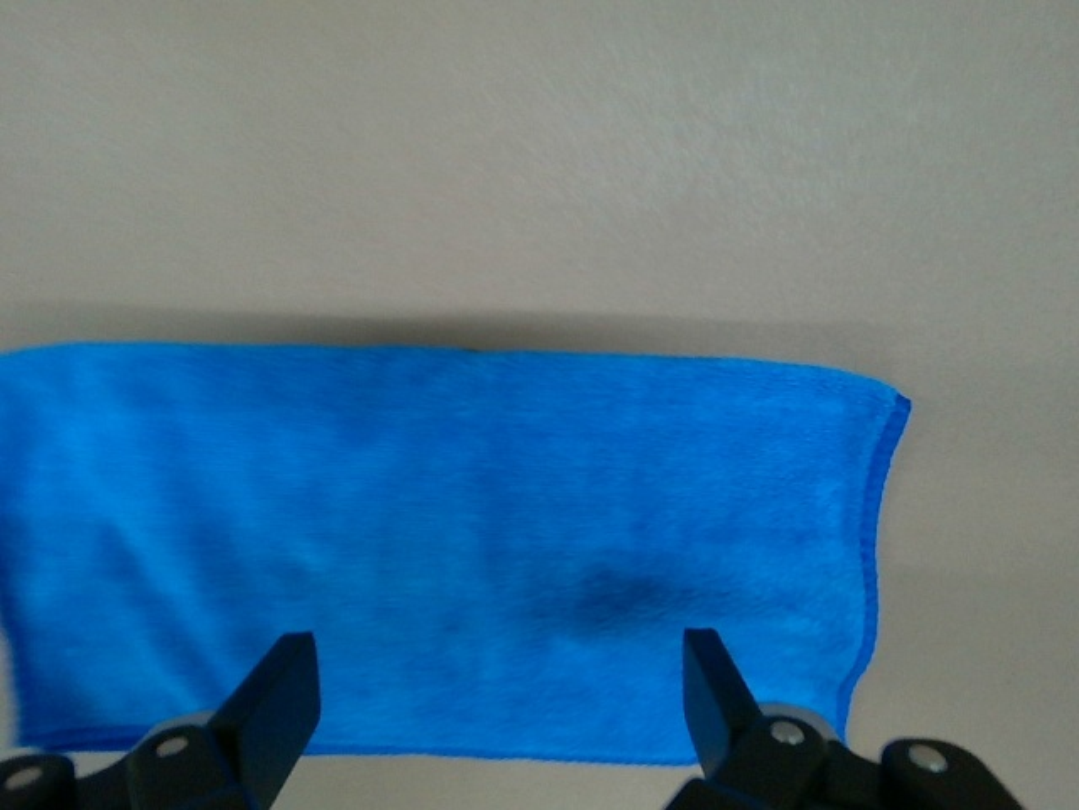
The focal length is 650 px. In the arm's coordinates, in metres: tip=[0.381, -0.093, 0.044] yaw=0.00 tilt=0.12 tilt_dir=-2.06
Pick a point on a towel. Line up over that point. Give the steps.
Towel: pixel (496, 532)
Where the gripper would land: (517, 555)
Gap right in the image ≈ -0.007 m
Gap up in the image ≈ 0.008 m
Image right, in the arm's axes = (cos(yaw), sin(yaw)) = (cos(0.00), sin(0.00)) = (1.000, 0.000)
Image up, in the arm's axes = (-sin(yaw), cos(yaw)) = (0.000, 1.000)
Move = gap right × image right + gap up × image up = -0.007 × (1.000, 0.000) + 0.008 × (0.000, 1.000) = (-0.007, 0.008) m
New position = tip + move = (0.381, -0.093) + (-0.007, 0.008) = (0.374, -0.085) m
Length of the move = √((-0.007)² + 0.008²) = 0.011 m
Lined up already (within 0.02 m)? 0.011 < 0.02, so yes
